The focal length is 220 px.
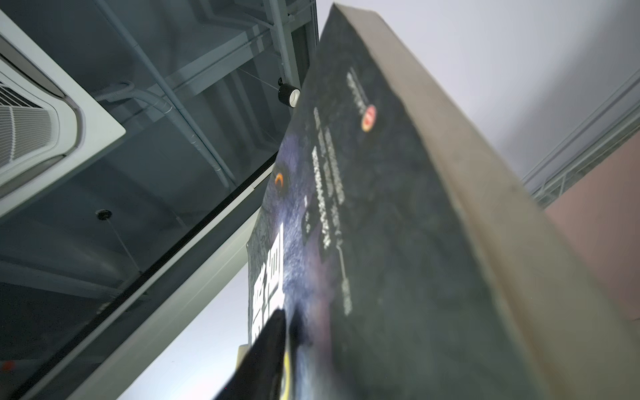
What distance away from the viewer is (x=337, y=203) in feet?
0.242

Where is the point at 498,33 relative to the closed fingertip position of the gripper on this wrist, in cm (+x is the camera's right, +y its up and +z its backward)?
(25.7, 26.8, -23.2)

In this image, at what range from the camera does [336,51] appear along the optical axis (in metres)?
0.086

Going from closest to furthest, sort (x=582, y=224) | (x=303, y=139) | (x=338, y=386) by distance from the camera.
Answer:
(x=338, y=386) → (x=303, y=139) → (x=582, y=224)

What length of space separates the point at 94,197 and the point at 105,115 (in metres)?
1.238

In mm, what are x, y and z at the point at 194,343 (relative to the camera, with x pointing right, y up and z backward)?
(-384, -424, -675)

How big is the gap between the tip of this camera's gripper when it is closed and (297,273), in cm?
2.1

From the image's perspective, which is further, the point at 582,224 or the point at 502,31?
the point at 502,31

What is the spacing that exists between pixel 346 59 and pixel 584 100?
43.4 centimetres

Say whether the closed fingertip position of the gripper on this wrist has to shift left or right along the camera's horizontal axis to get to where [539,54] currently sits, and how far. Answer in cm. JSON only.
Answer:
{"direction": "right", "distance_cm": 30.4}

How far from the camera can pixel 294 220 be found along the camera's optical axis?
4.46 inches

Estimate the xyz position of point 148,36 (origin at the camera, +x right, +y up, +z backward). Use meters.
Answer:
(-1.288, 1.081, -1.652)

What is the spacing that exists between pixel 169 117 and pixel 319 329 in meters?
2.069

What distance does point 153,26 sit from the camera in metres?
1.660

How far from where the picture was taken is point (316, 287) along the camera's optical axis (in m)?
0.080

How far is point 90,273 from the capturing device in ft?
6.913

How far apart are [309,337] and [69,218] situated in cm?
286.6

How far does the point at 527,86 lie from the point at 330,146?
0.428 meters

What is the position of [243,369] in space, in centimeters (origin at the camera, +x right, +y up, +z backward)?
(-2.2, -4.6, -6.3)

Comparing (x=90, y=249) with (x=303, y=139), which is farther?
(x=90, y=249)

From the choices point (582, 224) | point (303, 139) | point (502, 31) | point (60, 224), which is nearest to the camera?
point (303, 139)

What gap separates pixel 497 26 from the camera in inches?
12.63

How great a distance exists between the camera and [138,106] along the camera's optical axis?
155.9cm

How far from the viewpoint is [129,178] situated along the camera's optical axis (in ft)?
7.117

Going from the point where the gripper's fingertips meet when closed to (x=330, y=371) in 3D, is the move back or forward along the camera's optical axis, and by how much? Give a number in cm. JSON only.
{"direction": "back", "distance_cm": 2.9}

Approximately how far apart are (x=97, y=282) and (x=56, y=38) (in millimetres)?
1939

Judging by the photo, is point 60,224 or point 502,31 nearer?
point 502,31
